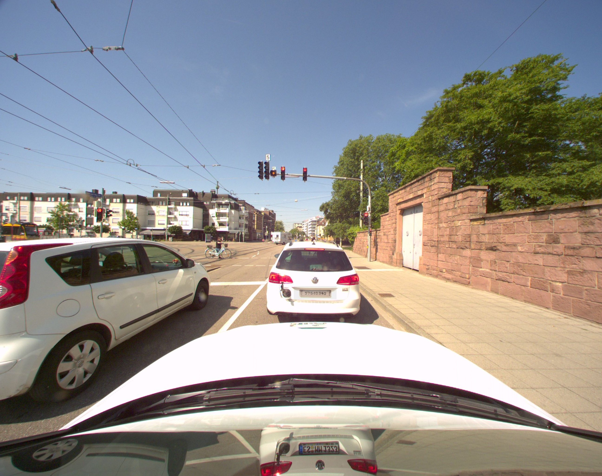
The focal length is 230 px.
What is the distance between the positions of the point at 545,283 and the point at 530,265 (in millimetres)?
422

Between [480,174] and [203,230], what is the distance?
68.8 m

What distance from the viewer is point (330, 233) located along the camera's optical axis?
171ft

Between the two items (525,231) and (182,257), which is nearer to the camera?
(182,257)

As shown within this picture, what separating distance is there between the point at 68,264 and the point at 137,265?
1120 millimetres

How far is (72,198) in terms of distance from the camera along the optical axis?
6198 cm

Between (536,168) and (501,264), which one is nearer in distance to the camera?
(501,264)

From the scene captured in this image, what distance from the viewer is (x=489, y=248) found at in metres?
5.73

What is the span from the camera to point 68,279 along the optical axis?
2249 mm

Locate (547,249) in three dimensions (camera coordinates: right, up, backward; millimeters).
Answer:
(4688, -243, -4364)

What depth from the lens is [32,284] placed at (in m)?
1.99

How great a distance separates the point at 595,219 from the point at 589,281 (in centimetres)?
100

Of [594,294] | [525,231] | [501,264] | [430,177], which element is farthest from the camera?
[430,177]

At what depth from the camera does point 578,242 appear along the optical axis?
12.6 ft

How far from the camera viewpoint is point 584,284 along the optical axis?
3760 mm

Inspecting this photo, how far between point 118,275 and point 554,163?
1985 cm

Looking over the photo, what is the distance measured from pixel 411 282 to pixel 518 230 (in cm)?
295

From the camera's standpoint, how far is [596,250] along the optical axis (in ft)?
11.9

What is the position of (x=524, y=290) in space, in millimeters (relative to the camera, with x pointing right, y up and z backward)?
(4693, -1127, -4819)

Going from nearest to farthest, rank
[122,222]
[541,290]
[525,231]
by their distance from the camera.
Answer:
1. [541,290]
2. [525,231]
3. [122,222]

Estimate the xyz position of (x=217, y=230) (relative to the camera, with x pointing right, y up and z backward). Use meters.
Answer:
(-26.93, 1.90, -69.19)

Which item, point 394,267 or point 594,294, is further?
point 394,267

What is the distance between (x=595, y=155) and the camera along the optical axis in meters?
11.8
